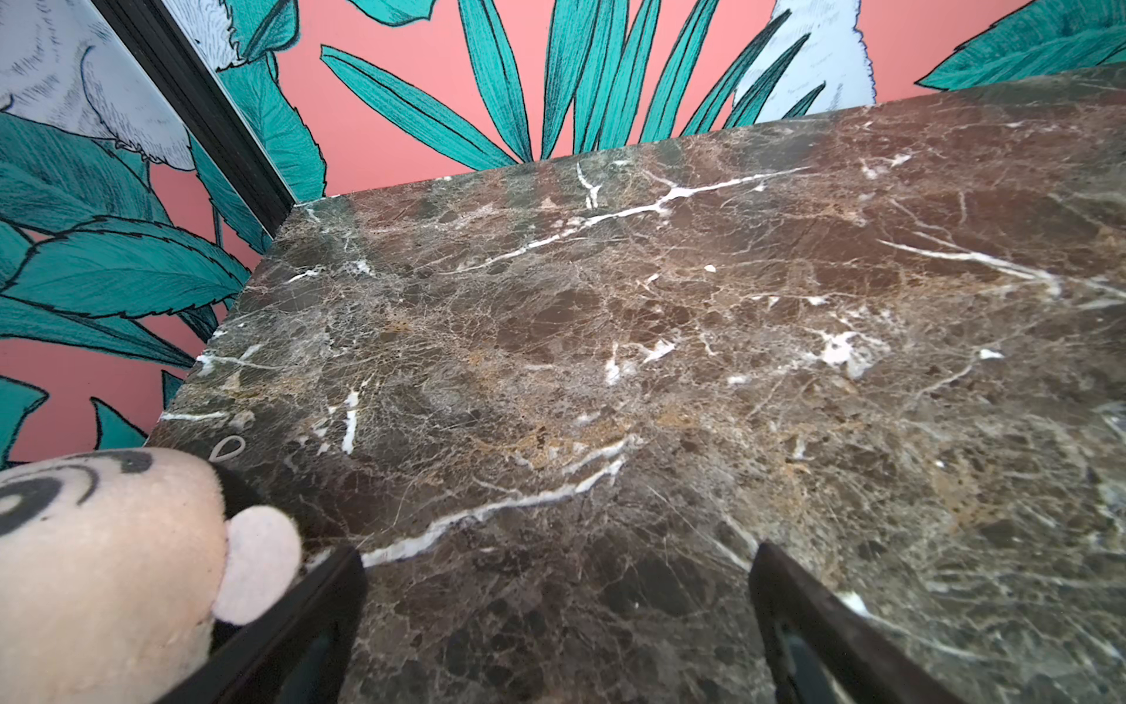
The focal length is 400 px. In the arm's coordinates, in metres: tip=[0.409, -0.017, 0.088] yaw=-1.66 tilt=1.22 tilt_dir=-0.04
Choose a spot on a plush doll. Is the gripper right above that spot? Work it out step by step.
Plush doll: pixel (126, 561)
Where the gripper would land: (578, 629)
Error right in the image ≈ -0.121 m
Error up in the image ≈ 0.008 m
Image right, in the arm's axes = (cos(yaw), sin(yaw)) = (cos(-1.66), sin(-1.66)) = (-0.089, -0.996)
Image up, in the arm's axes = (-sin(yaw), cos(yaw)) = (0.996, -0.089)
Move = error right × image right + error up × image up = -0.121 × (-0.089, -0.996) + 0.008 × (0.996, -0.089) = (0.019, 0.120) m
New position = tip + move = (0.409, -0.017) + (0.019, 0.120) = (0.428, 0.103) m
Distance to move = √(0.019² + 0.120²) = 0.121 m
Lined up (within 0.02 m)? 0.121 ≥ 0.02, so no
